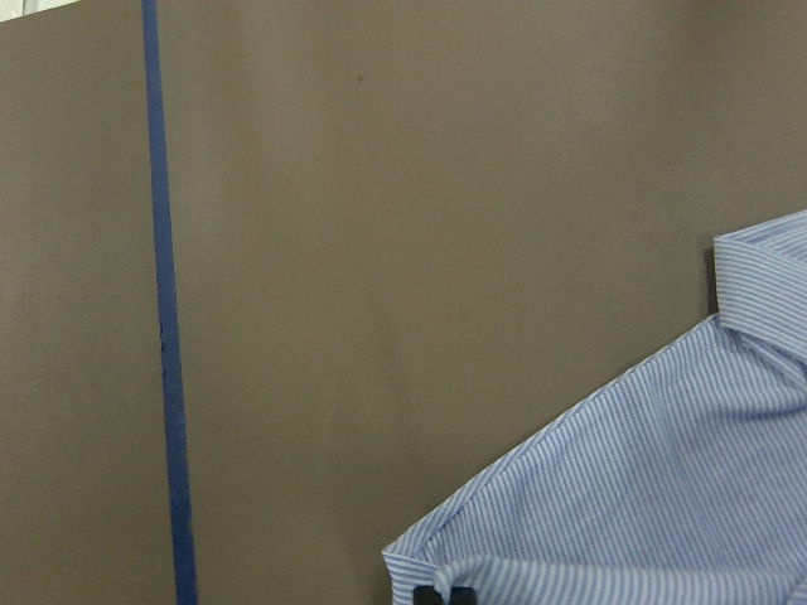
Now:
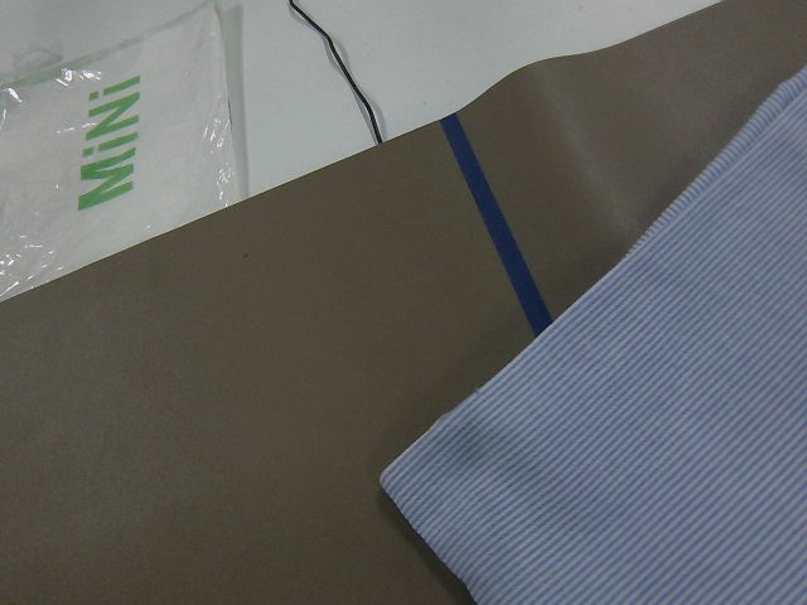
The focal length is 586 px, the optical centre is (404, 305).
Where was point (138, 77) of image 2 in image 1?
out of view
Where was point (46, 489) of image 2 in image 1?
out of view
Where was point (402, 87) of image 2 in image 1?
out of view
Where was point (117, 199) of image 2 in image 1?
out of view
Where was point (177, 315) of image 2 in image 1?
out of view
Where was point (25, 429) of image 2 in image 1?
out of view
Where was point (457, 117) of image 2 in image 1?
out of view
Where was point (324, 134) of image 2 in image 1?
out of view
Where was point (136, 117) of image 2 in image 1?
out of view
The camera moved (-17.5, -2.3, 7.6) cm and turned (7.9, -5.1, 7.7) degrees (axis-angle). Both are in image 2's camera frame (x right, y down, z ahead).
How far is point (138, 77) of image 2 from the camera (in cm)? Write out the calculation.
Match in image 1: out of view, so can't triangulate
Depth ≈ 59.1 cm
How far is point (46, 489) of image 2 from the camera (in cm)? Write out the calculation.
Match in image 1: out of view, so can't triangulate
Depth ≈ 30.1 cm
